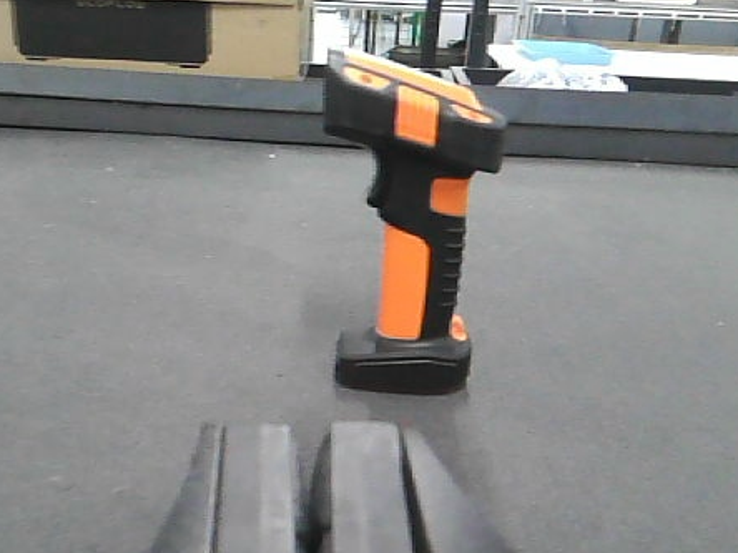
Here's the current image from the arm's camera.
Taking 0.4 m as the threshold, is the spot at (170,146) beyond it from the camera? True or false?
True.
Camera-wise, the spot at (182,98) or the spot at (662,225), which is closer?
The spot at (662,225).
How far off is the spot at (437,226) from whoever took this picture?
About 0.44 m.
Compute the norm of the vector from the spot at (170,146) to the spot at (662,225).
About 0.56 m.
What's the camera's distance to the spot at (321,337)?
About 0.53 m.
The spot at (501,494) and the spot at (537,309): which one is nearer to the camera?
The spot at (501,494).
